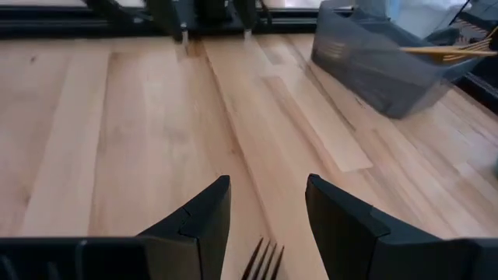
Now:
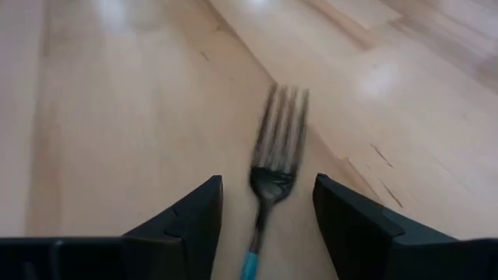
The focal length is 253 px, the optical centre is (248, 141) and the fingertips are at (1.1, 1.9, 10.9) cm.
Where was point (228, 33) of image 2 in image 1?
[239, 158]
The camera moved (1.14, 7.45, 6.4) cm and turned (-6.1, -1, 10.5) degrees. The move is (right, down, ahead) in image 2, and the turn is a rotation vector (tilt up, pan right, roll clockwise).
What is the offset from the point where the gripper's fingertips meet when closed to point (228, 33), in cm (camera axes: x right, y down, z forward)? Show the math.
Match in image 1: (239, 158)
Lens distortion: small
Corrected for the turn = (239, 158) rotated by (6.1, 1, -10.5) degrees = (244, 132)
Disparity in y = 132 - 33 = 99 px
Pixels from centre = 132 - 141 = -9 px
Depth = (focal length × move down - pixels from centre × move ahead) / disparity = (253 × 7.45 - (-9) × 6.4) / 99 = (1884.85 - (-57.6)) / 99 = 1942.45 / 99 = 19.6 cm
Right of the camera = (x - centre x) × depth / focal length = (228 - 248) × 19.6 / 253 = -1.5 cm
Down from the camera = (y - centre y) × depth / focal length = (33 - 141) × 19.6 / 253 = -8.4 cm
From the fingertips = (right, down, depth) - fingertips = (-1.5, -8.4, 19.6) - (1.1, 1.9, 10.9) = (-2.6, -10.3, 8.7) cm
Is that point where the fingertips would close? no
